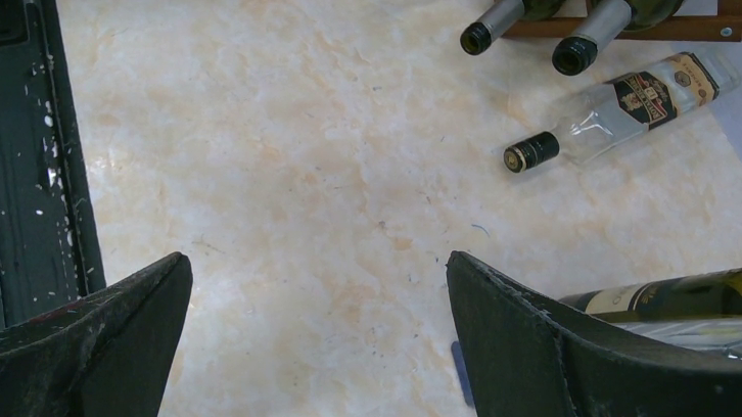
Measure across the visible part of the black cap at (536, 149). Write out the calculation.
Real size ≈ 5.5 cm
Edges: (505, 164), (557, 141)
Size in the image = √((557 − 505)² + (164 − 141)²) = 57 px
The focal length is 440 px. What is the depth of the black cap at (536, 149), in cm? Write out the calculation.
Distance = focal length × real size / size in the image = 440 × 5.5 / 57 = 42.5 cm
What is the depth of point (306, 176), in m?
0.450
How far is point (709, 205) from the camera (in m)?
0.490
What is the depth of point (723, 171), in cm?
50.6
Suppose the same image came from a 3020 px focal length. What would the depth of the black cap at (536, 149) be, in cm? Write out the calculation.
Distance = focal length × real size / size in the image = 3020 × 5.5 / 57 = 291.4 cm
